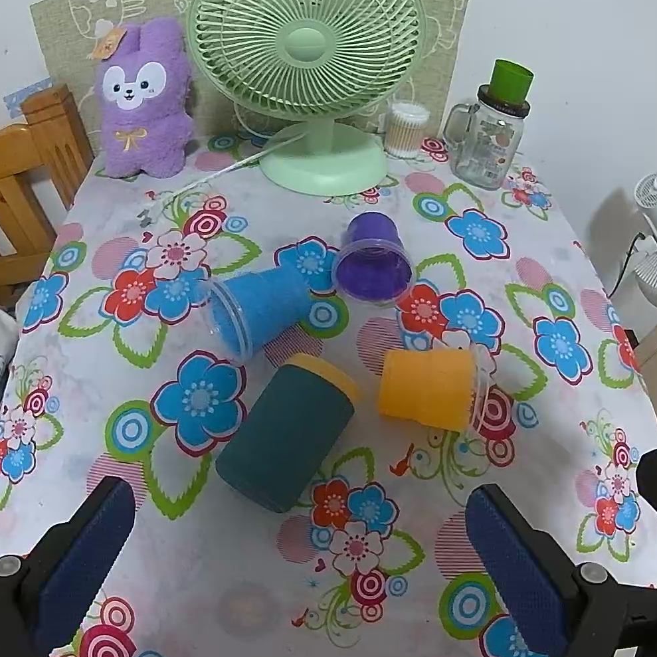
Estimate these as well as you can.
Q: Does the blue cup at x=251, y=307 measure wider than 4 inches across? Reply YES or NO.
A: NO.
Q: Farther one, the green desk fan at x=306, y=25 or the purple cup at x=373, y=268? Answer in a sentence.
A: The purple cup is the more distant one.
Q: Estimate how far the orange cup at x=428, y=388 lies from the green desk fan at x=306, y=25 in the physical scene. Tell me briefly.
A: Around 12.6 inches, point to point.
